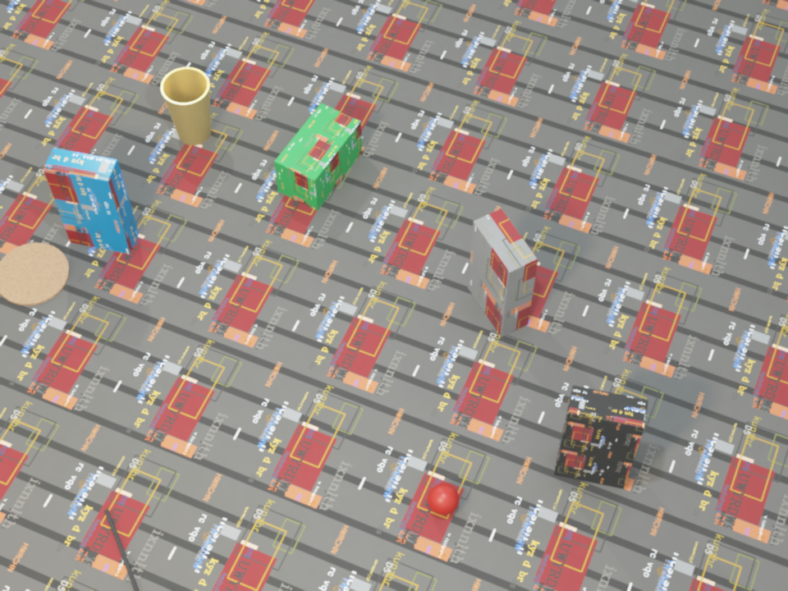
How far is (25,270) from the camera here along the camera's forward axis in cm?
189.0

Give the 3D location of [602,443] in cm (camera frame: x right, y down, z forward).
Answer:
(25.1, 17.9, 162.2)

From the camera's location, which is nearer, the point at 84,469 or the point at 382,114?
the point at 84,469

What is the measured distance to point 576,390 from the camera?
159.3cm

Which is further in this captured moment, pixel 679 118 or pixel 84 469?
pixel 679 118

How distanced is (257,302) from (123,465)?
0.29m

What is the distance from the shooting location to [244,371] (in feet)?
5.93

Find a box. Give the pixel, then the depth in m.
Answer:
[600,437], 1.609 m

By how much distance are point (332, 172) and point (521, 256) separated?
0.36 meters

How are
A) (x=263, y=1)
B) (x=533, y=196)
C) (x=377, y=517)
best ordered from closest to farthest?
(x=377, y=517), (x=533, y=196), (x=263, y=1)

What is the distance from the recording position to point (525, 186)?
1968 millimetres

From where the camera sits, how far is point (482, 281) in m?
1.80

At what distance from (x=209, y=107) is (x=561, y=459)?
0.74 meters

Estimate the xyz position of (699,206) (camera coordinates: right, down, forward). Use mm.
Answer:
(442, -129, 1948)

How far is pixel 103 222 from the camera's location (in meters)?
1.85

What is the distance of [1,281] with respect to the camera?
6.167 feet

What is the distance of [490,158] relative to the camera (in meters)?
2.00

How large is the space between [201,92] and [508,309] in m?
0.57
